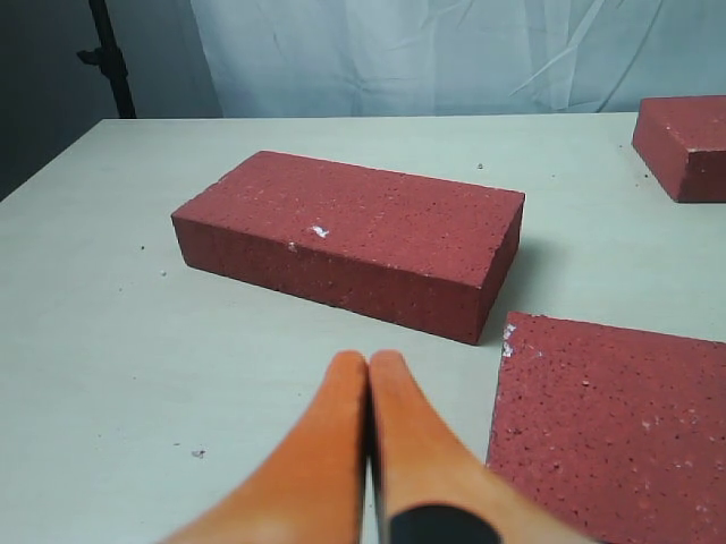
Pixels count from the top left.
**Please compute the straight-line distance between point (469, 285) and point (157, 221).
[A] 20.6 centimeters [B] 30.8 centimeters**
B

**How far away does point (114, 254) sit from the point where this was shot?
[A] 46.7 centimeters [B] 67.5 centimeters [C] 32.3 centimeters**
A

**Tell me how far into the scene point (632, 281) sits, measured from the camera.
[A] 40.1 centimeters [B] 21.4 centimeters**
A

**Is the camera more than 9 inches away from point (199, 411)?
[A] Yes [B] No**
A

